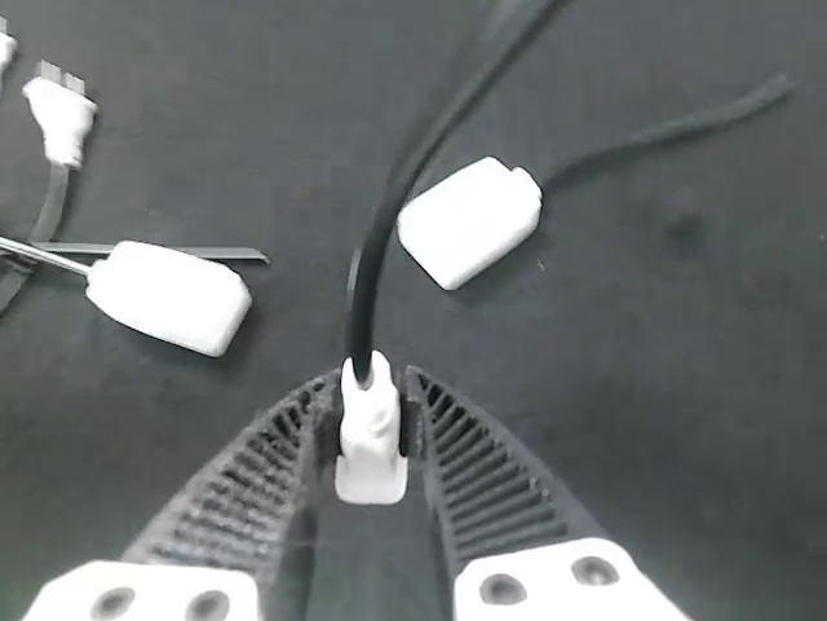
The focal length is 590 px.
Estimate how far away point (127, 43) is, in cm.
30.5
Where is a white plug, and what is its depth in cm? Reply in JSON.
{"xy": [371, 452], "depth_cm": 12.1}
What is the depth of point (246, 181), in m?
0.26
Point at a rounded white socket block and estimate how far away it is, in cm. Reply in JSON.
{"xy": [469, 223], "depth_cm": 22.1}
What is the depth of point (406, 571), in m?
0.18
